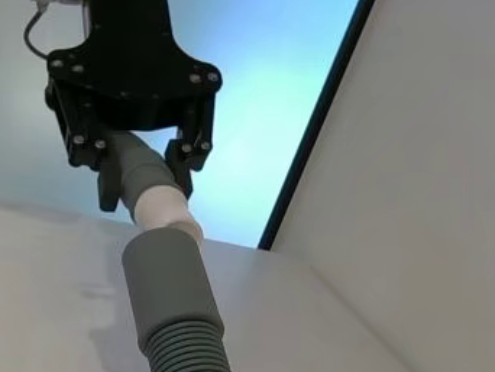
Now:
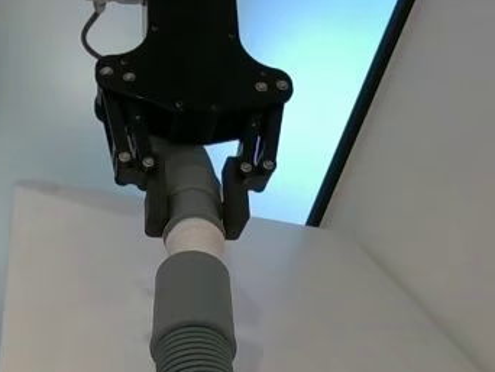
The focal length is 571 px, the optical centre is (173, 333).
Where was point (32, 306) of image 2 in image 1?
[0, 317]
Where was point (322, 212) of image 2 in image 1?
[272, 236]
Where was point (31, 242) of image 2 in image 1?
out of view
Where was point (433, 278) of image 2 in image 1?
[377, 299]
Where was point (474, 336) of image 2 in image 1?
[415, 352]
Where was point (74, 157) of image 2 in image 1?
[35, 178]
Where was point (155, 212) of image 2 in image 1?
moved
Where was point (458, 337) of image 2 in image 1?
[401, 353]
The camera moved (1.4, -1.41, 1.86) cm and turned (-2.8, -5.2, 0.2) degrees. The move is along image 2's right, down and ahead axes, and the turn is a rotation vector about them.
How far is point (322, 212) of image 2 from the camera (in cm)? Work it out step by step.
Match in image 1: (272, 236)
Lens distortion: small
Without the rotation = (272, 236) rotated by (2.8, 5.2, -0.2) degrees = (327, 204)
Shift in y = 204 - 212 = -8 px, too small to triangulate
Depth ~ 91.7 cm
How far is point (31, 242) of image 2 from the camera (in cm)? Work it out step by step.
Match in image 1: out of view, so can't triangulate
Depth ~ 55.7 cm
